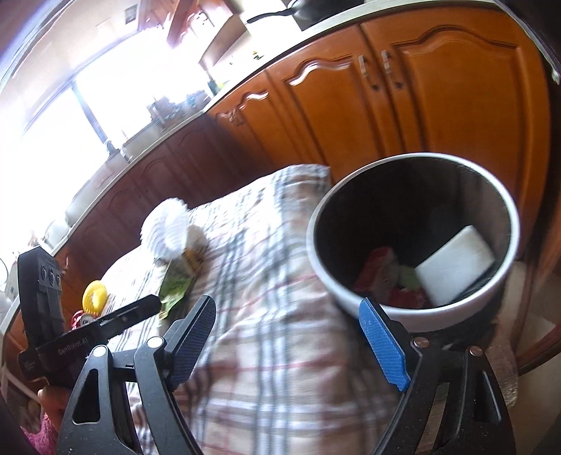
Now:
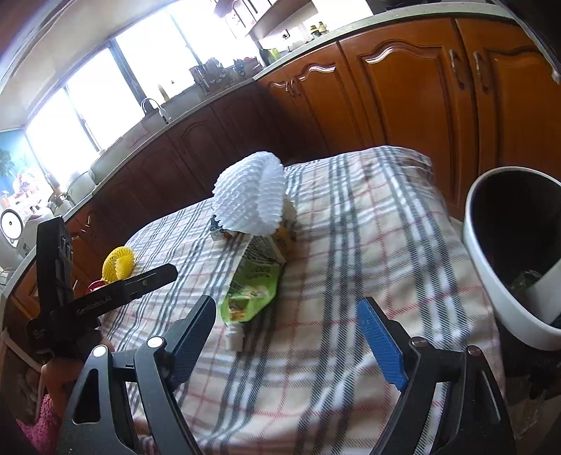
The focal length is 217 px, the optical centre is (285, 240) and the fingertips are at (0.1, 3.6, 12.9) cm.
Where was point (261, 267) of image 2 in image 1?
[180, 281]
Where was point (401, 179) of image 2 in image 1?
[276, 197]
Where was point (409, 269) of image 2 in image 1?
[262, 269]
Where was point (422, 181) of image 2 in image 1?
[299, 195]
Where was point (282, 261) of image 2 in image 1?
[194, 275]
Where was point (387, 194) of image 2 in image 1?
[265, 212]
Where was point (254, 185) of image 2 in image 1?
[161, 225]
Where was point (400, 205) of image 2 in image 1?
[270, 220]
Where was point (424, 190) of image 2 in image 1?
[295, 203]
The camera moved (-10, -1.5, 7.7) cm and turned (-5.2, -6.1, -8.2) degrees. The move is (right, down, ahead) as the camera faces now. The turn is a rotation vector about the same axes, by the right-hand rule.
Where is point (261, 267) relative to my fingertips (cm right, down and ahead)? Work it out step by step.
Same point in image 1: (180, 281)
Lens distortion: too large to triangulate
Depth by eye ≈ 22.1 cm
Right of the camera = (x − centre x) × depth / focal length = (261 − 285) × 22.1 / 217 = -2.4 cm
Down from the camera = (y − centre y) × depth / focal length = (267 − 240) × 22.1 / 217 = 2.7 cm
From the fingertips = (right, down, depth) − fingertips = (-2.4, 2.7, 22.1) − (0.1, 3.6, 12.9) = (-2.5, -0.9, 9.2) cm
Between the fingers? no
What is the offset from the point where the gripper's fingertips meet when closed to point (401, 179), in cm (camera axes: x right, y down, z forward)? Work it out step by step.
Same point in image 1: (276, 197)
Lens distortion: too large to triangulate
Depth by eye ≈ 21.0 cm
Right of the camera ≈ 13.0 cm
Down from the camera ≈ -6.8 cm
From the fingertips = (right, down, depth) − fingertips = (13.0, -6.8, 21.0) − (0.1, 3.6, 12.9) = (12.9, -10.4, 8.1) cm
Between the fingers? no
